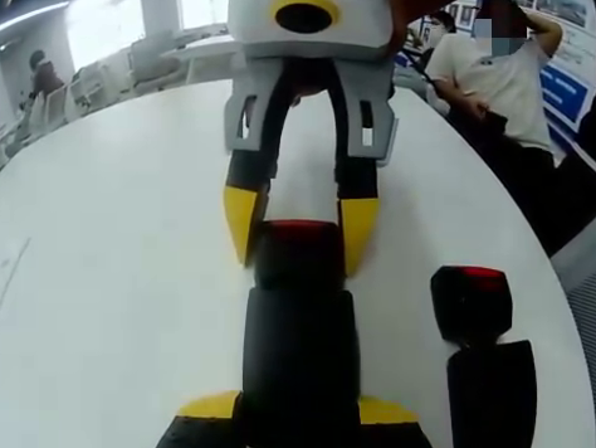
Prompt: Report the depth value at the spot at pixel x=145, y=77.
A: 160.3 in
B: 89.6 in
C: 287.0 in
Response: B: 89.6 in

Prompt: depth from camera for the spot at pixel x=91, y=130
A: 15.3 in
B: 10.8 in
C: 30.9 in
D: 21.8 in
Response: A: 15.3 in

Prompt: The spot at pixel x=513, y=227 or the spot at pixel x=464, y=156: which one is farther away from the camera?
A: the spot at pixel x=464, y=156
B: the spot at pixel x=513, y=227
Response: A: the spot at pixel x=464, y=156

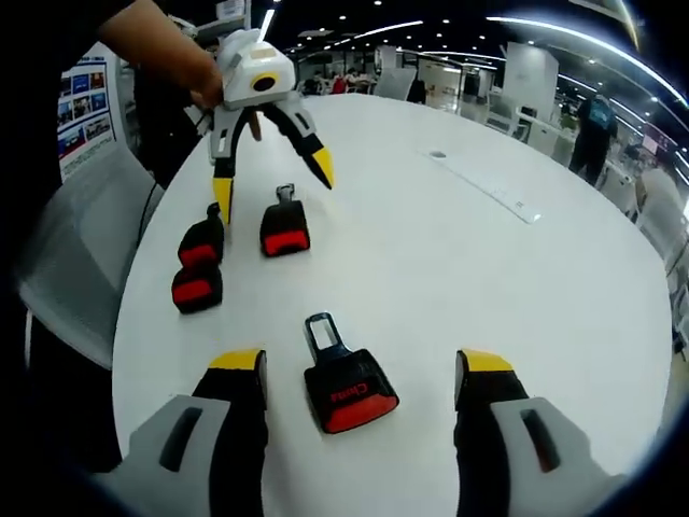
Prompt: Report the depth value at the spot at pixel x=346, y=85.
A: 292.7 in
B: 151.2 in
Response: B: 151.2 in

Prompt: depth from camera for the spot at pixel x=244, y=298
A: 7.4 in
B: 4.8 in
Response: A: 7.4 in

Prompt: The spot at pixel x=378, y=354 or the spot at pixel x=276, y=93: which one is farther away from the camera?
A: the spot at pixel x=378, y=354
B: the spot at pixel x=276, y=93
Response: B: the spot at pixel x=276, y=93

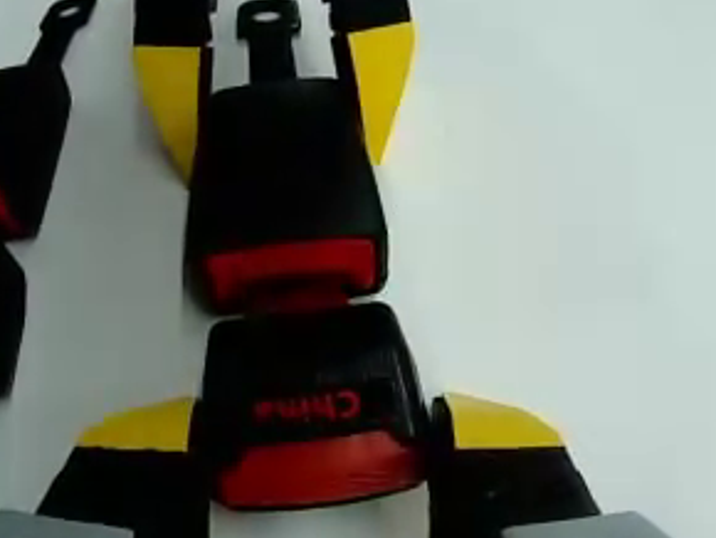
Prompt: Report the depth value at the spot at pixel x=388, y=497.
A: 8.3 in
B: 4.9 in
Response: B: 4.9 in

Prompt: depth from camera for the spot at pixel x=60, y=228
A: 12.4 in
B: 6.2 in
Response: B: 6.2 in

Prompt: The spot at pixel x=95, y=107 or the spot at pixel x=487, y=502: which one is farther away from the camera?
A: the spot at pixel x=95, y=107
B: the spot at pixel x=487, y=502
Response: A: the spot at pixel x=95, y=107

